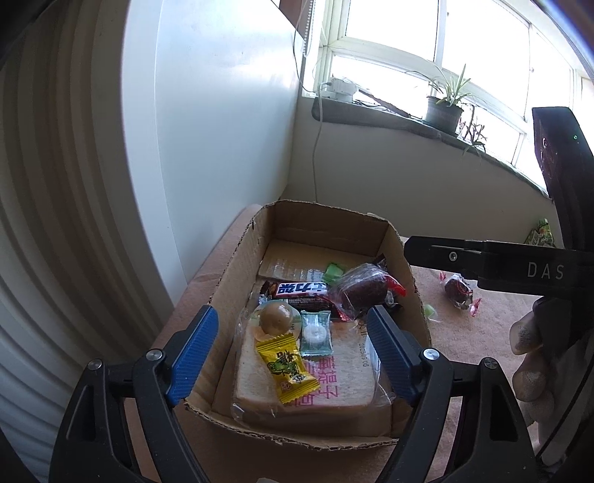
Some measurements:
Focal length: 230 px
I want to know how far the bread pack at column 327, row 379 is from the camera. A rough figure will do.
about 14 cm

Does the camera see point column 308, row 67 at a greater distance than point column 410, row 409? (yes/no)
yes

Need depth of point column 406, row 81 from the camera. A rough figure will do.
about 102 cm

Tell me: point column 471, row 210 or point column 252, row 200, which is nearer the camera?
point column 252, row 200

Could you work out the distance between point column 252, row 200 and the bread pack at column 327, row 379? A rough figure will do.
about 38 cm

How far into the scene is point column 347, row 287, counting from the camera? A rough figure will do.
about 20 cm

